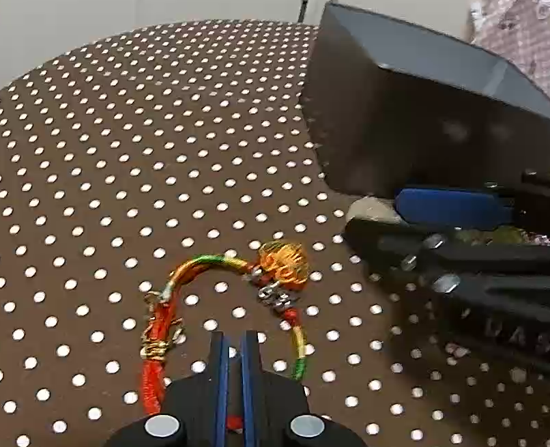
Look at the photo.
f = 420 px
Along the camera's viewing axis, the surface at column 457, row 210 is 18cm out.
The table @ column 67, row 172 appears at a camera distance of 17cm.
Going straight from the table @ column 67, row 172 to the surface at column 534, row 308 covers 18cm.
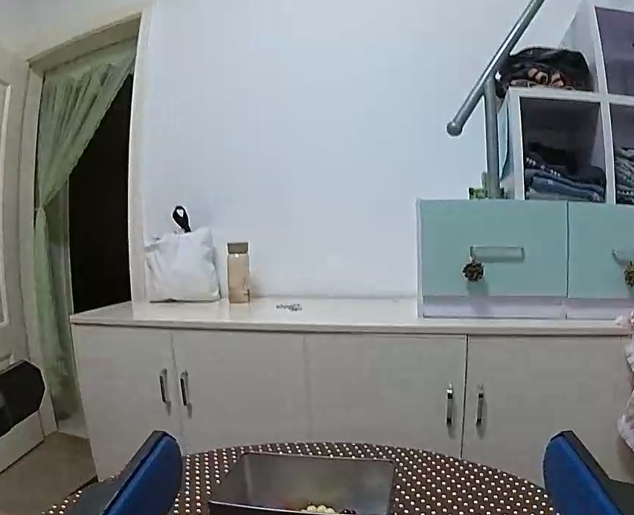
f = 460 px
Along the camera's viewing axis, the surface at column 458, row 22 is 136cm out.
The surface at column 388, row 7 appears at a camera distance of 142cm.
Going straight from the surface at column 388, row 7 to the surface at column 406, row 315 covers 106cm.
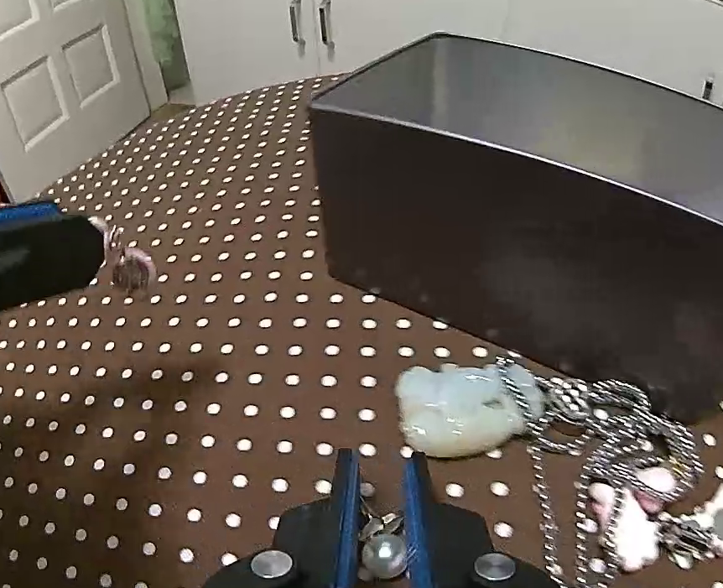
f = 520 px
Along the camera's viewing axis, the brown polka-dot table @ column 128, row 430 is 15cm out.
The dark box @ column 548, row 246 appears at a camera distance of 13cm.
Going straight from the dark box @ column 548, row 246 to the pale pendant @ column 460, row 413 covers 5cm.
